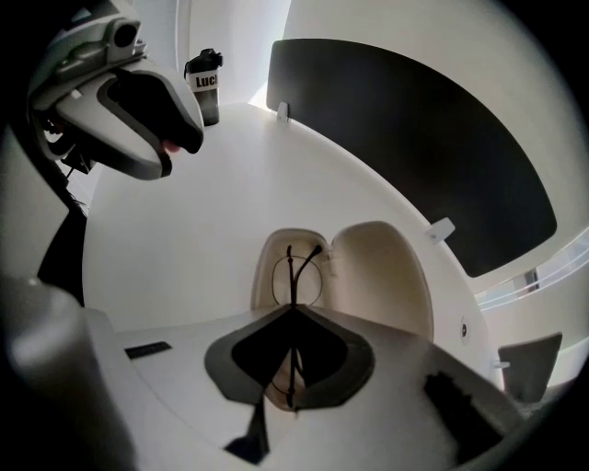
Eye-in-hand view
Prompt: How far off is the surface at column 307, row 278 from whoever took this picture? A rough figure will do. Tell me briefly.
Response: Measured from the camera, the surface at column 307, row 278 is 14 cm away.

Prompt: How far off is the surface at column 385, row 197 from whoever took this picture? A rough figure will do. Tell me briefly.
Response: Measured from the camera, the surface at column 385, row 197 is 26 cm away.

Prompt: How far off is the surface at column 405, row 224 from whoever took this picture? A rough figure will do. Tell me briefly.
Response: Measured from the camera, the surface at column 405, row 224 is 23 cm away.

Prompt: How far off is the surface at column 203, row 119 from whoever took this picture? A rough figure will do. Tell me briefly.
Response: Measured from the camera, the surface at column 203, row 119 is 28 cm away.

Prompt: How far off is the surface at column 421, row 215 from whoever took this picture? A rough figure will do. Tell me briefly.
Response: Measured from the camera, the surface at column 421, row 215 is 24 cm away.

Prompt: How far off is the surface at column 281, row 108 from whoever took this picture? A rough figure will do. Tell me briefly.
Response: Measured from the camera, the surface at column 281, row 108 is 34 cm away.

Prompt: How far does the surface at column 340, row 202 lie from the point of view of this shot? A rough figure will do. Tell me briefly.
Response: Along the camera's viewing axis, the surface at column 340, row 202 is 22 cm out.

